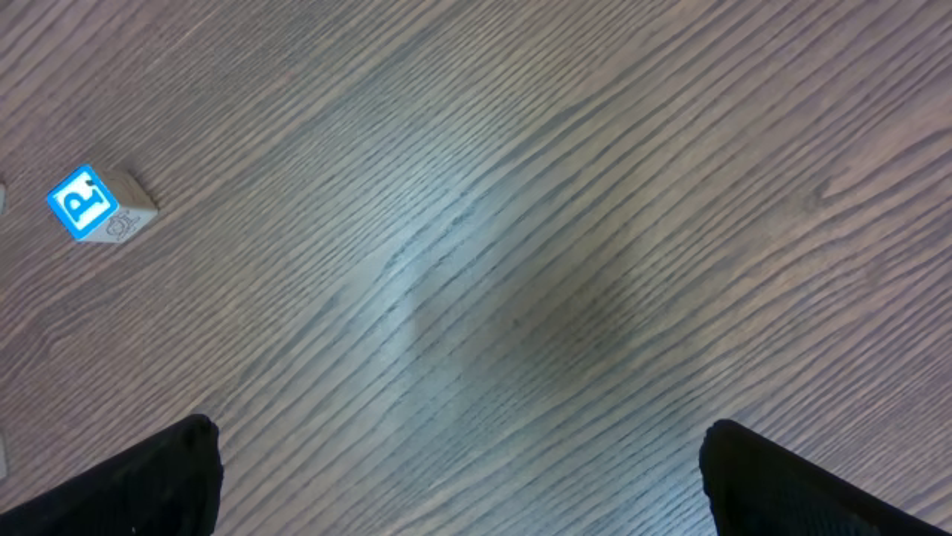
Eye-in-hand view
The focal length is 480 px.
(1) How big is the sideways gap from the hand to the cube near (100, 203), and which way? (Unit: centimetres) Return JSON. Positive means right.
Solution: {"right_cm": -19}
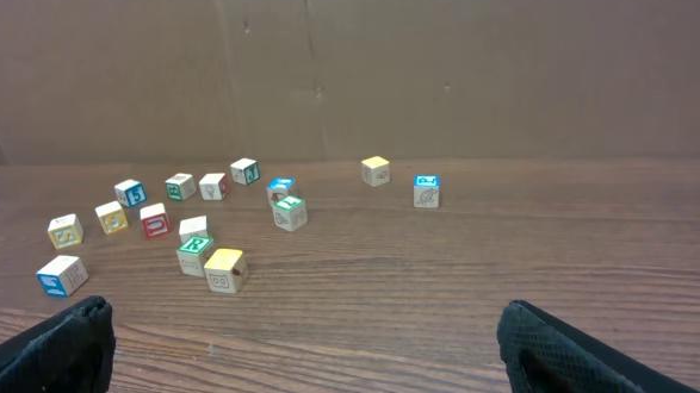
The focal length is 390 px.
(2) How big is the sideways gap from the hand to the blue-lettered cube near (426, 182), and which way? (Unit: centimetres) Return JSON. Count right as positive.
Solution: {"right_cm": 13}
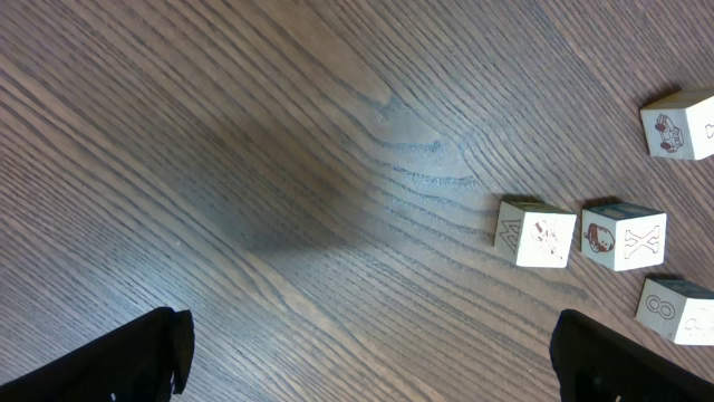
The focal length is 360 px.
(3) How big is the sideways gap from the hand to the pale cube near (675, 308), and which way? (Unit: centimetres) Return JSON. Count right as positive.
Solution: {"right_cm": 19}
